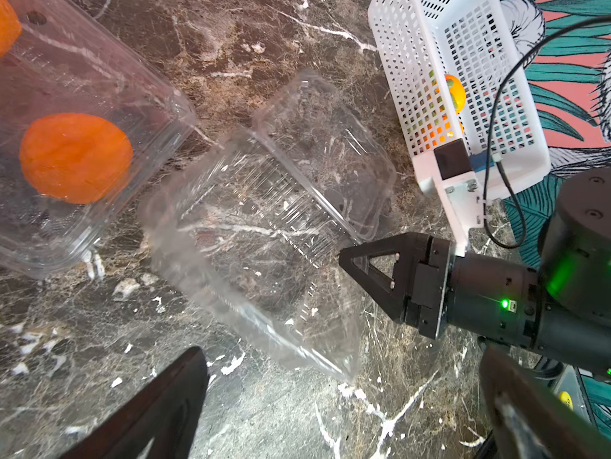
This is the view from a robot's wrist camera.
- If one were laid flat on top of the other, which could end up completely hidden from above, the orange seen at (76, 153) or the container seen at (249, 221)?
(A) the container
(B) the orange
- B
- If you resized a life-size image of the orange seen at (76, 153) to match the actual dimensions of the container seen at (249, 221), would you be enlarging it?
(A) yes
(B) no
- A
